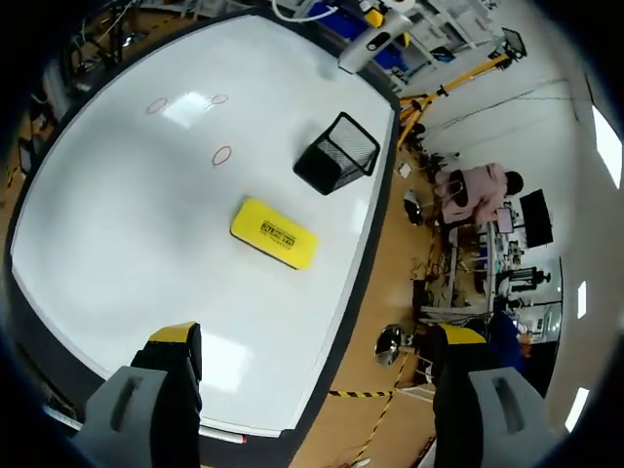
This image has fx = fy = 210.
In the real world, how wide is the eraser? Give it in m. Round it. ~0.05 meters
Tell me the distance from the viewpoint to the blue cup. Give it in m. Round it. There isn't a blue cup in this view.
Give the pixel coordinates of the pen holder. (338, 152)
